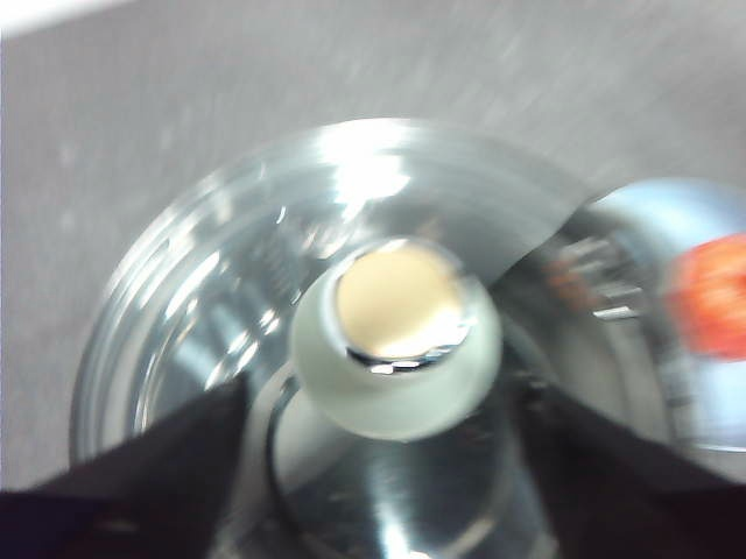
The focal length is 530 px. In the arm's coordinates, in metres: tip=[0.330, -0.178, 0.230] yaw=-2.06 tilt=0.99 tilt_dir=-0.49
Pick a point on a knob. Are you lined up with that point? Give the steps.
Knob: pixel (396, 338)
Where the gripper would land if lowered vertically: (383, 548)
Offset right in the picture ≈ 0.005 m
Offset up in the picture ≈ 0.027 m
Picture right, in the arm's axes = (cos(yaw), sin(yaw)) = (cos(-2.06), sin(-2.06)) = (-0.470, -0.883)
Picture up, in the arm's axes = (-sin(yaw), cos(yaw)) = (0.883, -0.470)
Move = offset right * picture right + offset up * picture up = 0.005 * (-0.470, -0.883) + 0.027 * (0.883, -0.470) = (0.021, -0.017) m
New position = tip + move = (0.330, -0.178) + (0.021, -0.017) = (0.351, -0.195) m
Distance to move = sqrt(0.021^2 + (-0.017)^2) = 0.027 m
Lined up (within 0.02 m)? 0.027 >= 0.02, so no
